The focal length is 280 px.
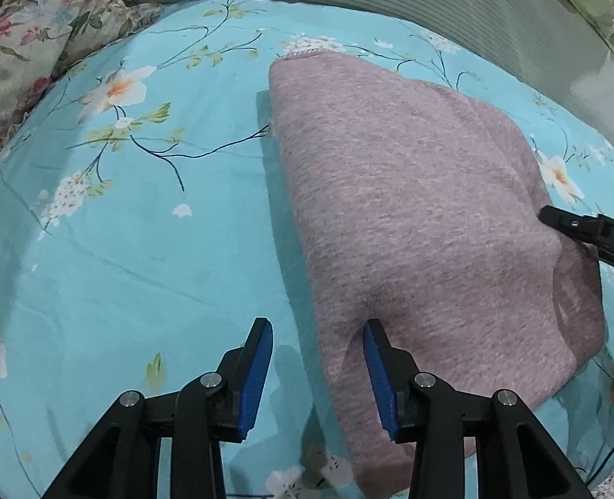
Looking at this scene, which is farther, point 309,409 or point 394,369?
point 309,409

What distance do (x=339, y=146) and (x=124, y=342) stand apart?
166mm

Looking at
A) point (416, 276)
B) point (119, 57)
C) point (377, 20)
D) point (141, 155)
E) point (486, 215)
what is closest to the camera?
point (416, 276)

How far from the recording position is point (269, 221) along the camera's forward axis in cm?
17.8

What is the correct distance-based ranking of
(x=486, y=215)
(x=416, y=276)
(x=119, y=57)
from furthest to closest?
(x=119, y=57) > (x=486, y=215) > (x=416, y=276)

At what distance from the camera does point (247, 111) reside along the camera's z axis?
0.227 metres

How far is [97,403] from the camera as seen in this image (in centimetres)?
10.5

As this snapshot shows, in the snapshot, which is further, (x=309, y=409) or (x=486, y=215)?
(x=486, y=215)

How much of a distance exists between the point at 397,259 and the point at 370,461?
0.292 ft

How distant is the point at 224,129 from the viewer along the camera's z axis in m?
0.214

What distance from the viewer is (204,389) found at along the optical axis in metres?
0.070

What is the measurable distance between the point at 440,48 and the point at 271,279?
18.33 inches

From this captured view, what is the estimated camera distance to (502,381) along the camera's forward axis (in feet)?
0.359

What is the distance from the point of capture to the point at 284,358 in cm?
13.7

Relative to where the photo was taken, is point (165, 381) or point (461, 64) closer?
point (165, 381)

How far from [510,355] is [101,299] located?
236 millimetres

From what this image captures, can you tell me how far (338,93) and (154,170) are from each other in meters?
0.149

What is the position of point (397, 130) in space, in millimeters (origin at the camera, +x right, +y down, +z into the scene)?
(63, -84, 180)

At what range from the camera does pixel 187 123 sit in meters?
0.212

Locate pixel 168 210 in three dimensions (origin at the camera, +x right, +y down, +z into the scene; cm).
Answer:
(-9.1, -2.5, 17.0)

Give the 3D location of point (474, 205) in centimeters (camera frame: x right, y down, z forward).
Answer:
(10.2, -2.7, 15.0)

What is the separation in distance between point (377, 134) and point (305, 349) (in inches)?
5.46

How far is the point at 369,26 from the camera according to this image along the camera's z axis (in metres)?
0.332
